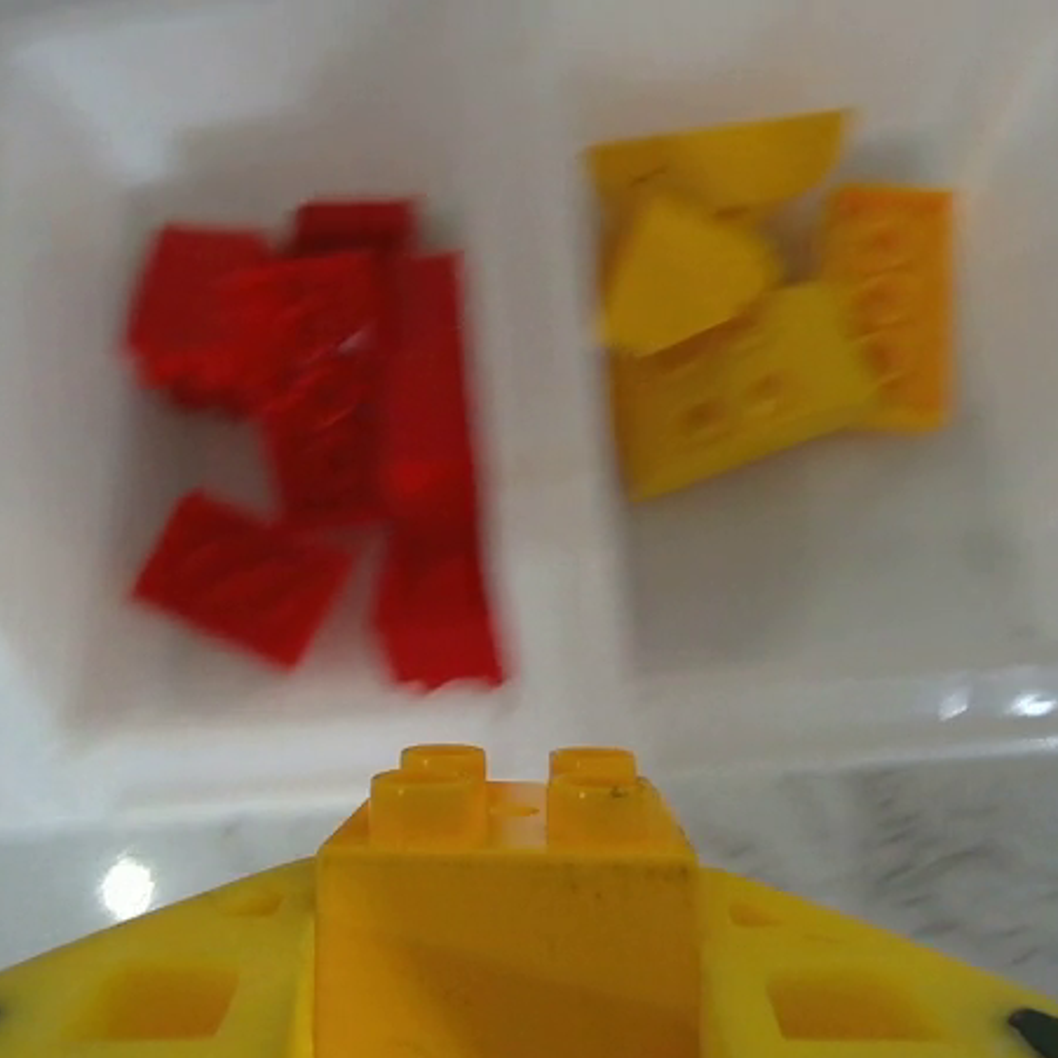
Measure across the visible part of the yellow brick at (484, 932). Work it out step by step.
Physical size ≈ 3.0 cm
Opposite edges: (317, 932), (697, 932)
Size in the image = 697 - 317 = 380 px
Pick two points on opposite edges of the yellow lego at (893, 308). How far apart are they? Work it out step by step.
Physical size ≈ 2.6 cm
Opposite edges: (848, 308), (951, 308)
Size in the image = 951 - 848 = 103 px
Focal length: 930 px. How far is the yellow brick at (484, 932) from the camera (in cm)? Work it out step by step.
Distance from the camera = focal length · physical size / size in the image = 930 · 3.0 / 380 = 7.3 cm
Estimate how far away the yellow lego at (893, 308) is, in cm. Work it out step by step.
Distance from the camera = focal length · physical size / size in the image = 930 · 2.6 / 103 = 23.5 cm
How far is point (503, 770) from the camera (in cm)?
19.3
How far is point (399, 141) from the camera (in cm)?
23.8
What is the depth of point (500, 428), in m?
0.167
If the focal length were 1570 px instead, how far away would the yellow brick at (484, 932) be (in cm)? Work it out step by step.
Distance from the camera = focal length · physical size / size in the image = 1570 · 3.0 / 380 = 12.4 cm
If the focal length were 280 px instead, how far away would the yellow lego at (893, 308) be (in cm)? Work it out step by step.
Distance from the camera = focal length · physical size / size in the image = 280 · 2.6 / 103 = 7.1 cm
